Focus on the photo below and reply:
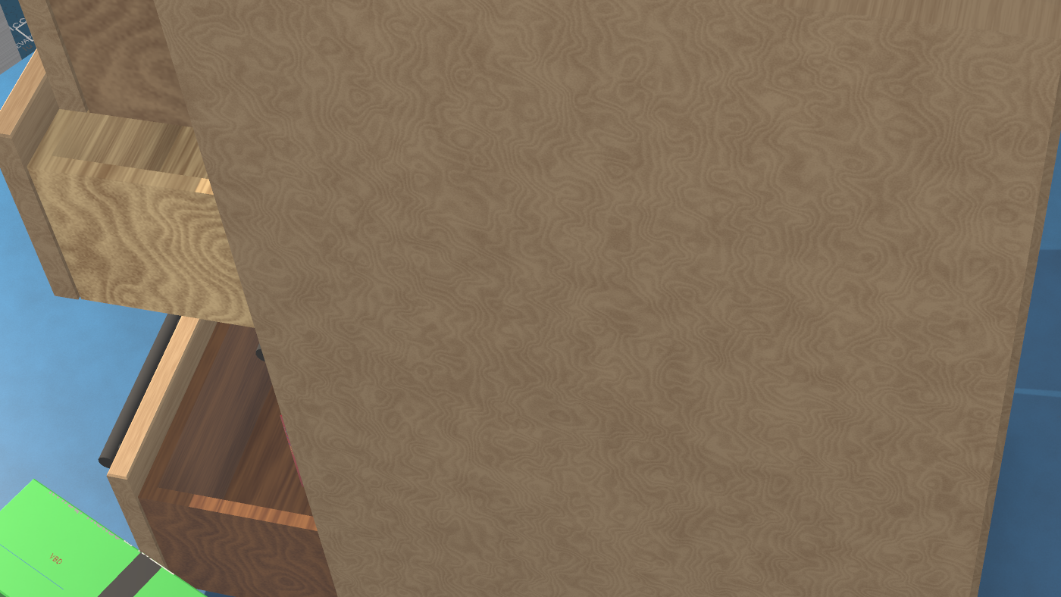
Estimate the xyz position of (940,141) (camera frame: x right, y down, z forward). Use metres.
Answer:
(0.134, -0.051, 0.650)

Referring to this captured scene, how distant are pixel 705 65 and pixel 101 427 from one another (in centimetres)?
66.8

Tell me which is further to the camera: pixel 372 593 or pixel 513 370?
pixel 372 593

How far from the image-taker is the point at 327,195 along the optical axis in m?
0.758

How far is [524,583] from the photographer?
953mm

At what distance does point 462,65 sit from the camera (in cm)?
68.2

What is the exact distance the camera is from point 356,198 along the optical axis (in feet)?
2.478

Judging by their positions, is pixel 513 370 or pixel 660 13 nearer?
pixel 660 13

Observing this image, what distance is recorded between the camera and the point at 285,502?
1.145 meters

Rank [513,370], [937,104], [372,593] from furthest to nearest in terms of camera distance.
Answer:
1. [372,593]
2. [513,370]
3. [937,104]

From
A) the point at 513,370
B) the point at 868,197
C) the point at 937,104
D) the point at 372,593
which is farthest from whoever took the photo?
the point at 372,593

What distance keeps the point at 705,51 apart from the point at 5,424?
2.327 feet

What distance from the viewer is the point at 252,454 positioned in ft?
3.834

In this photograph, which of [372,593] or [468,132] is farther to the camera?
[372,593]

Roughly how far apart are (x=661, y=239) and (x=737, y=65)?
98mm

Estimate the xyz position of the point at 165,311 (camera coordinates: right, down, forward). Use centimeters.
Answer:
(-16.6, 0.6, 90.4)

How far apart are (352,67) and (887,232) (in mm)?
196

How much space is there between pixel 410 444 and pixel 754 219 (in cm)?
24.1

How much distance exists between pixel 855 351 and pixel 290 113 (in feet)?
0.750

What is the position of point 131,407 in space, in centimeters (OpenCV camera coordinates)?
(-22.6, 6.2, 112.4)

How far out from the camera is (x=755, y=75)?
0.649m

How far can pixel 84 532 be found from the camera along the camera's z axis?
929mm

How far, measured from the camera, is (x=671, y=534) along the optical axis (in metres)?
0.884
